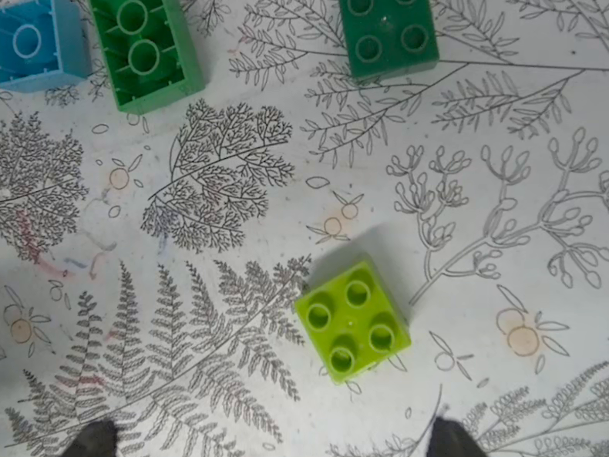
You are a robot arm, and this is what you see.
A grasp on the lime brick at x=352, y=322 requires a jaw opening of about 0.032 meters.
